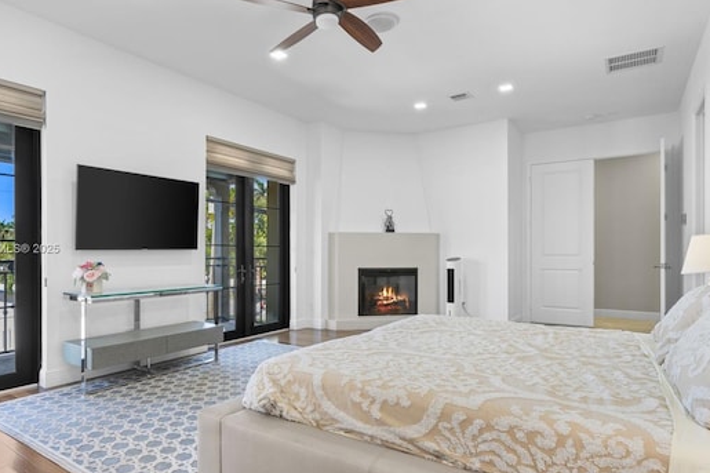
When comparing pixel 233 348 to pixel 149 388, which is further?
pixel 233 348

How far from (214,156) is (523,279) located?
16.0ft

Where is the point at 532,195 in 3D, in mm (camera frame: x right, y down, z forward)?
(2700, -622, 7053)

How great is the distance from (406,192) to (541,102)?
216 cm

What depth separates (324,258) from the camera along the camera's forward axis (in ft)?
20.7

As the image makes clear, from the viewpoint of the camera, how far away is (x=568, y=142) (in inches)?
268

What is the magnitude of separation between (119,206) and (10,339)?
1.37m

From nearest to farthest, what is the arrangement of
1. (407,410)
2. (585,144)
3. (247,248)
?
(407,410)
(247,248)
(585,144)

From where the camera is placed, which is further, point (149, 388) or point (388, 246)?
point (388, 246)

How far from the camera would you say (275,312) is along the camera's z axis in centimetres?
606

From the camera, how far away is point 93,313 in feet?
12.1

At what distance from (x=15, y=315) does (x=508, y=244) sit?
5.64 meters

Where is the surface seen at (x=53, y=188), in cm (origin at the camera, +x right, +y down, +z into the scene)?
(-246, -39, 348)

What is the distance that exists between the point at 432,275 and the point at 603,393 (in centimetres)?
508

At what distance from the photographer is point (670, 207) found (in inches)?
235

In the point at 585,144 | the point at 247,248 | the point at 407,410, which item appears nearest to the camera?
the point at 407,410

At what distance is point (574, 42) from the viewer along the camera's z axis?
162 inches

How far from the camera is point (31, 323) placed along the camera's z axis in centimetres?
343

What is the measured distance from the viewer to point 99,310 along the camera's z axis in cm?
375

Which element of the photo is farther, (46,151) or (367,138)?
(367,138)

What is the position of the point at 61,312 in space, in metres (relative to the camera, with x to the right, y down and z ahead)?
(-2.43, 0.63, 3.50)

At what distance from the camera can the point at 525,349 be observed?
2.30m

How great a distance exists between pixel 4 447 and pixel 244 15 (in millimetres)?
3326
